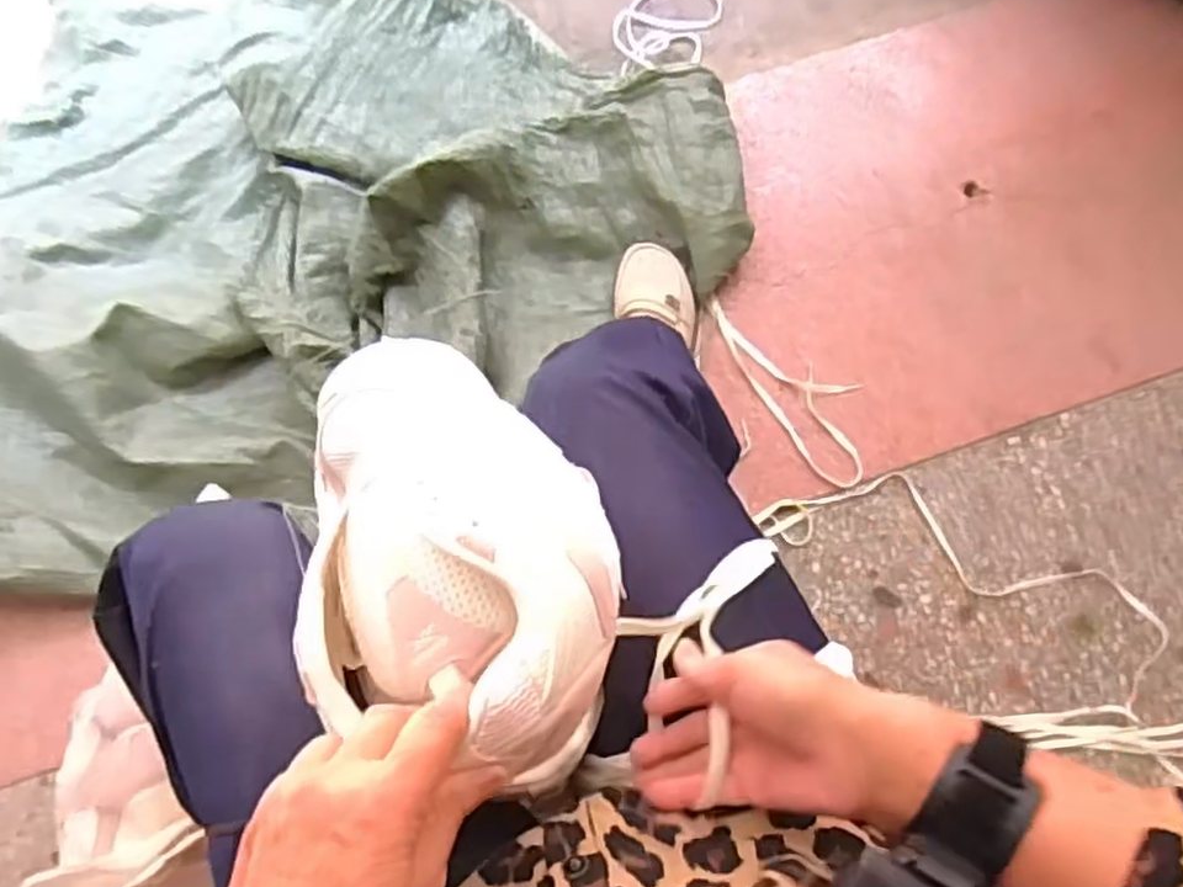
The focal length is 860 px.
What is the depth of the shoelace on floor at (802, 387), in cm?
95.0
